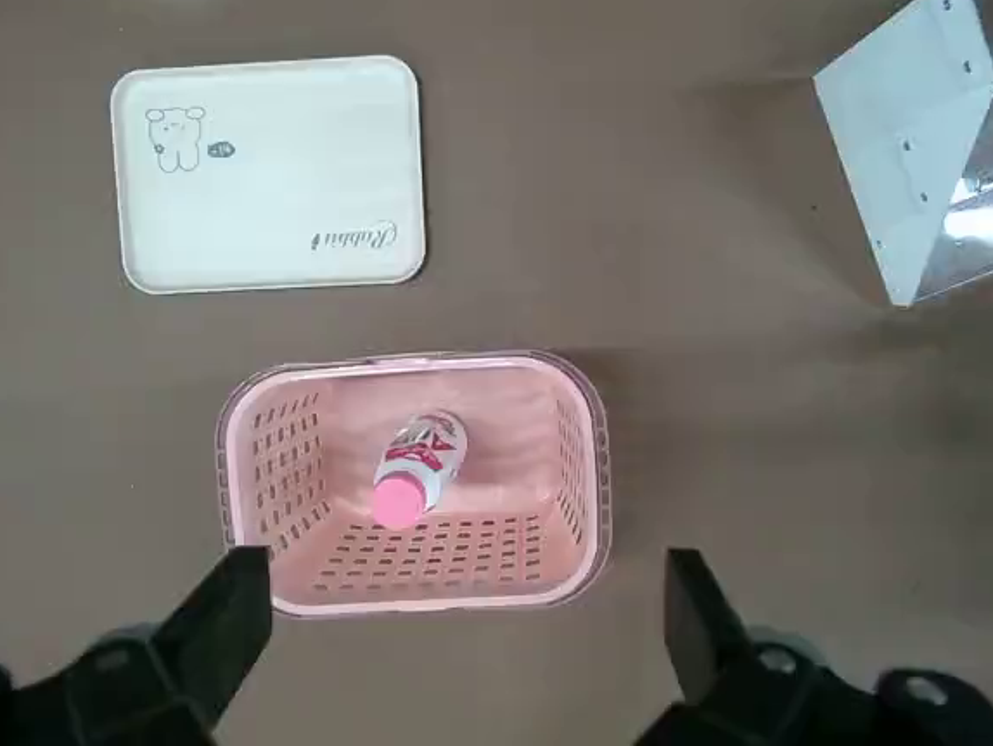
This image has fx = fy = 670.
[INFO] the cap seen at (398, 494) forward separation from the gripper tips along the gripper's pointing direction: 31.0 cm
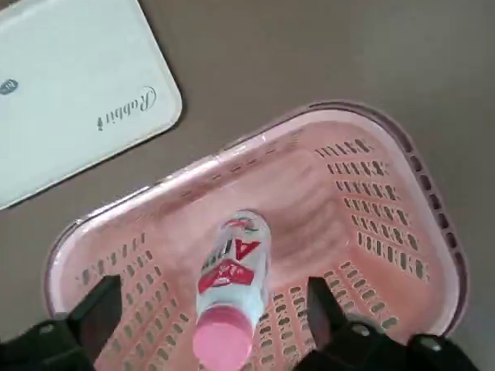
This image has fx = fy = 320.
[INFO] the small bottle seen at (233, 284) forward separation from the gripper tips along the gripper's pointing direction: 4.1 cm
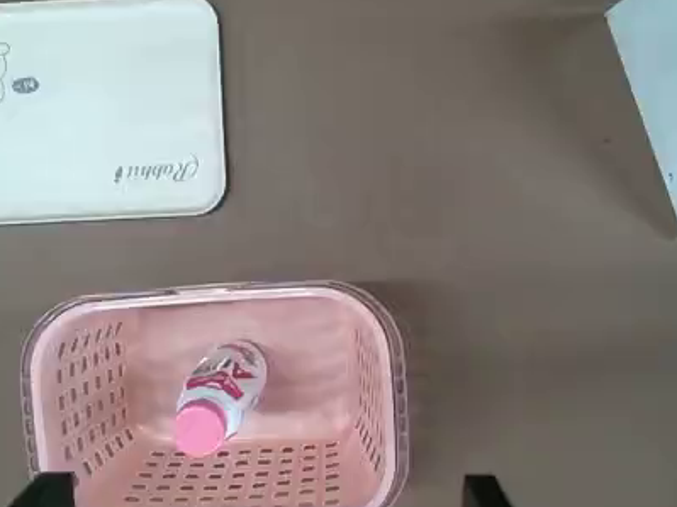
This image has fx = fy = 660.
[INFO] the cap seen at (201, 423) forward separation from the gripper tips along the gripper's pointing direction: 31.0 cm
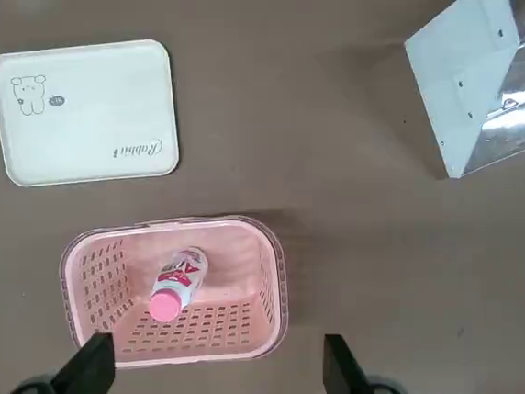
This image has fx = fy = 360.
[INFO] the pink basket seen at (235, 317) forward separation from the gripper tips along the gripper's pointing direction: 41.5 cm
